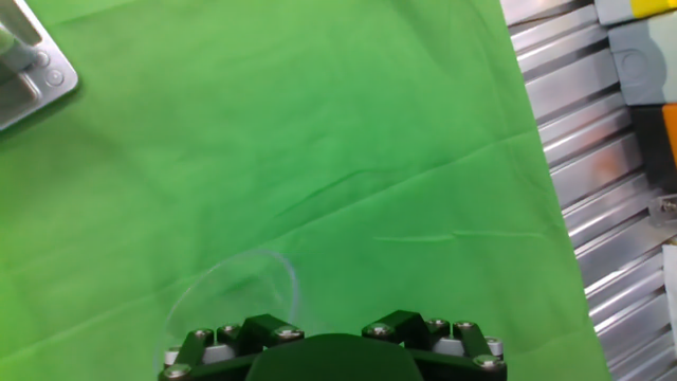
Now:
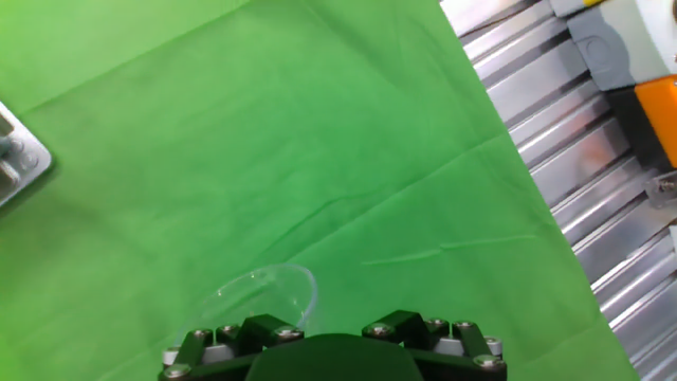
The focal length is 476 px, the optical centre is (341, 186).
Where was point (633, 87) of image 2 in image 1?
[661, 105]
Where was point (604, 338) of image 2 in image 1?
[588, 341]
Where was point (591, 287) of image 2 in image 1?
[585, 291]
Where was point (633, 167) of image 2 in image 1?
[641, 184]
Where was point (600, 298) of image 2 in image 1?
[591, 303]
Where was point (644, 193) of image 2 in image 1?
[647, 210]
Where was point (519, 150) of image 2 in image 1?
[544, 149]
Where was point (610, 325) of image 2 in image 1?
[595, 329]
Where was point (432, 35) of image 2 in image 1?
[481, 20]
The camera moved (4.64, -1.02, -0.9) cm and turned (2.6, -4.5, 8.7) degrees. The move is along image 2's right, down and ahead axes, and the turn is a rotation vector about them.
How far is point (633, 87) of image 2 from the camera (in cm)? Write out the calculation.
In image 1: (661, 105)
Lens distortion: small
With the camera's turn undone = (661, 105) rotated by (-2.6, 4.5, -8.7) degrees = (699, 70)
Disparity in x = 699 − 633 = 66 px
Pixels from centre = 699 − 341 = 358 px
Depth = (focal length × move right − pixels from centre × move ahead) ÷ disparity = (476 × 4.64 − 358 × (-0.9)) ÷ 66 = (2208.64 − (-322.2)) ÷ 66 = 2530.84 ÷ 66 = 38.3 cm
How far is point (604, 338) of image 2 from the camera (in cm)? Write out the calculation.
In image 1: (588, 341)
Lens distortion: small
With the camera's turn undone = (588, 341) rotated by (-2.6, 4.5, -8.7) degrees = (666, 328)
Disparity in x = 666 − 604 = 62 px
Pixels from centre = 666 − 341 = 325 px
Depth = (focal length × move right − pixels from centre × move ahead) ÷ disparity = (476 × 4.64 − 325 × (-0.9)) ÷ 62 = (2208.64 − (-292.5)) ÷ 62 = 2501.14 ÷ 62 = 40.3 cm
